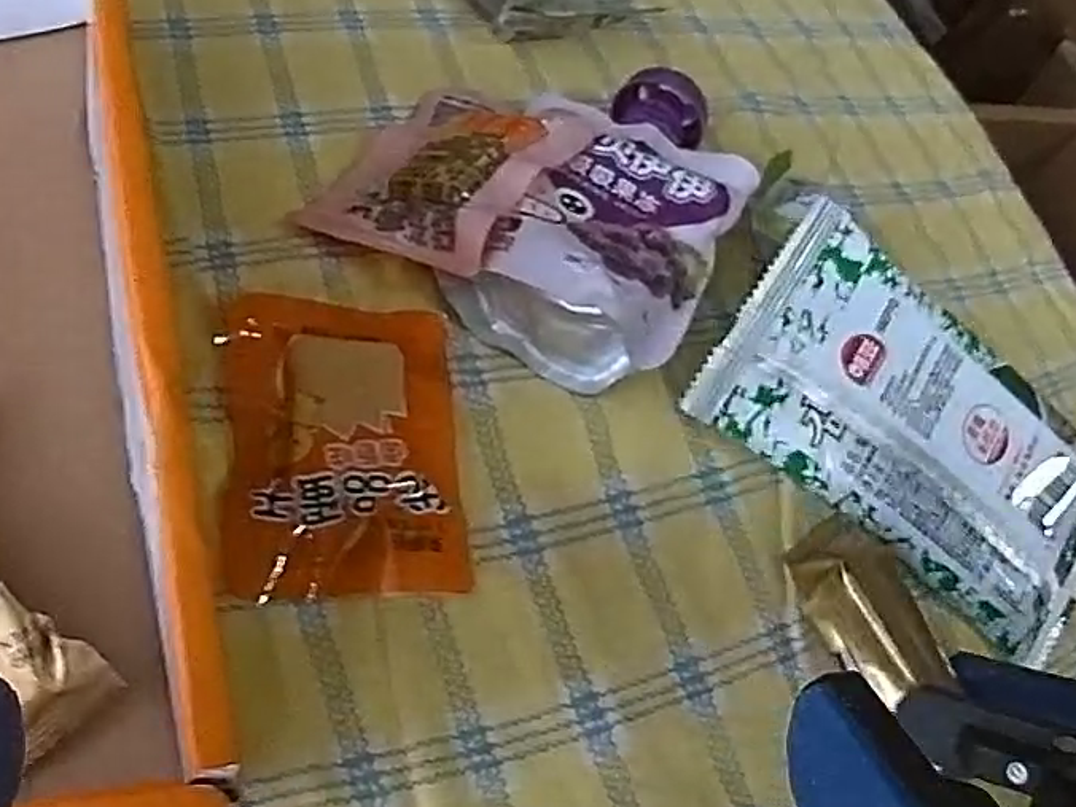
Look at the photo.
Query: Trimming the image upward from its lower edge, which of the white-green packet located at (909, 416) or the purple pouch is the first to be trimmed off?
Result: the white-green packet
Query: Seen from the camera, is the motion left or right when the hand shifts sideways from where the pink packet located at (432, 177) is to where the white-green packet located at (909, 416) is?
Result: right
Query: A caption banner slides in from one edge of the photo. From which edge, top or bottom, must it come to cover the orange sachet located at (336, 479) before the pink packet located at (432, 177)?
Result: bottom
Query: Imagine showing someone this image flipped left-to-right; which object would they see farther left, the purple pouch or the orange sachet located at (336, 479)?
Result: the purple pouch
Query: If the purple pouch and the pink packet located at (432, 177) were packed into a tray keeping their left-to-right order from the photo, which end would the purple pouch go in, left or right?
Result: right
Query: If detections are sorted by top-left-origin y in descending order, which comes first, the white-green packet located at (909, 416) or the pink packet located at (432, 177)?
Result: the white-green packet
